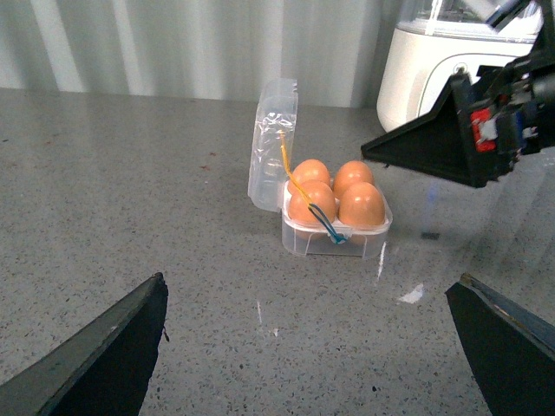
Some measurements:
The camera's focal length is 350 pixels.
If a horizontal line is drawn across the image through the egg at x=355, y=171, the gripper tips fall below it.
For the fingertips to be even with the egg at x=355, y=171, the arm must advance 238 mm.
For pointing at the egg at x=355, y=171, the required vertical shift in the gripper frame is down.
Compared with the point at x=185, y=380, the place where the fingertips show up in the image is higher.
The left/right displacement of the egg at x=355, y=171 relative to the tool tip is 69 mm to the right.
